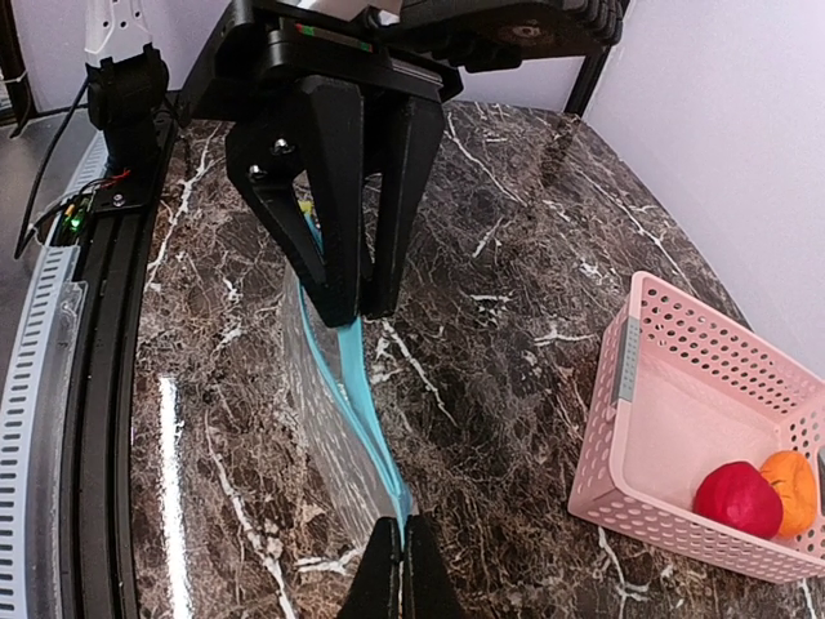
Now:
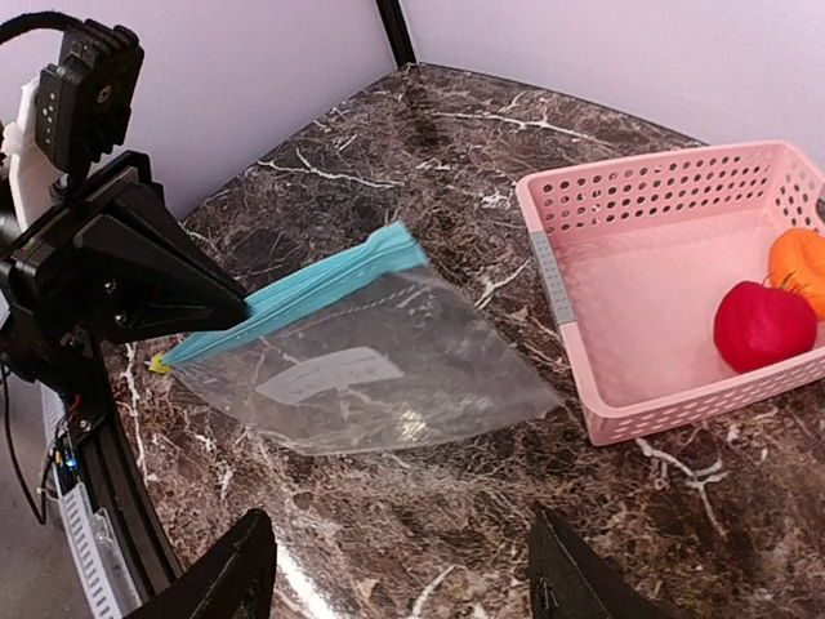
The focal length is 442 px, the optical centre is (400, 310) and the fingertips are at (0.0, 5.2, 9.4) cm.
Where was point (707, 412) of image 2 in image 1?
[665, 540]
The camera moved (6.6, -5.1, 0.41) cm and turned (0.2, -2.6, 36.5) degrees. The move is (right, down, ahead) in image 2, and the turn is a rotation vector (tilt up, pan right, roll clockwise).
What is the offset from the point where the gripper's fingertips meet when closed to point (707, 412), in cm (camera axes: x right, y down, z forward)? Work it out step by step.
Match in image 1: (665, 540)
Lens distortion: too large to triangulate
Depth: about 24.5 cm
Right of the camera: about 20.8 cm
Down from the camera: about 6.9 cm
From the fingertips = (right, down, depth) - fingertips = (20.8, 6.9, 24.5) - (0.0, 5.2, 9.4) = (20.8, 1.7, 15.1) cm
Between the fingers? no
